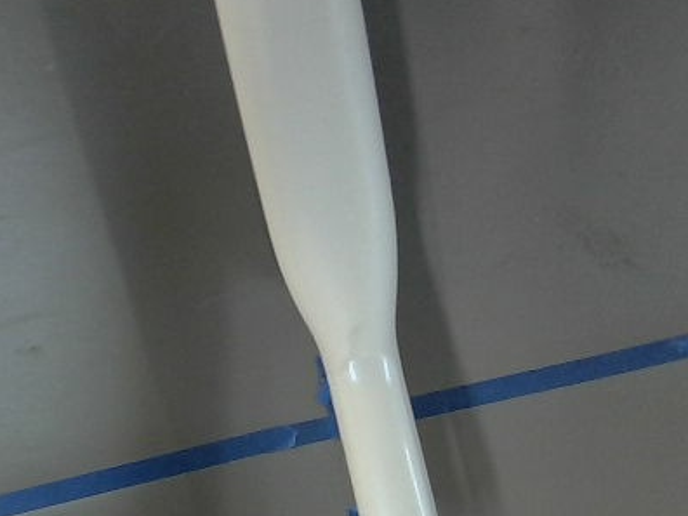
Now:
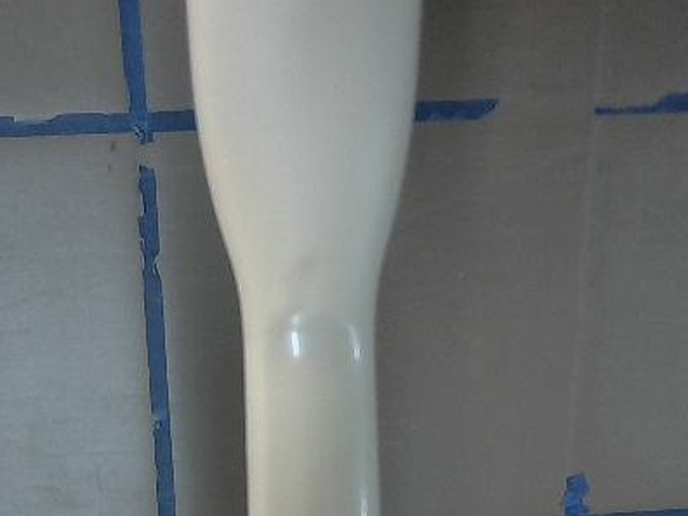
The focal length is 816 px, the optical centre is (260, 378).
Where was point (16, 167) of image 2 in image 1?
out of view
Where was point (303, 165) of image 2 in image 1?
moved
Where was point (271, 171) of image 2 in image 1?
moved
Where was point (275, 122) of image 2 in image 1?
moved
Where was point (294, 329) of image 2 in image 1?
moved
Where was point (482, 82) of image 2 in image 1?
out of view
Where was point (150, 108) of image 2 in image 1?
out of view
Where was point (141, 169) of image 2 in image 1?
out of view
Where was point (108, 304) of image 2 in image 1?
out of view
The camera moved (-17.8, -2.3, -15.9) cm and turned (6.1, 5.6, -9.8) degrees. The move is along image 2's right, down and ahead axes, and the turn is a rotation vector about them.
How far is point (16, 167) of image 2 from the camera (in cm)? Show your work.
Match in image 1: out of view, so can't triangulate
Depth by eye ≈ 40.7 cm
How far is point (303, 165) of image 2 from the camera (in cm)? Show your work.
Match in image 1: it moved, so can't triangulate
Depth by eye ≈ 13.8 cm
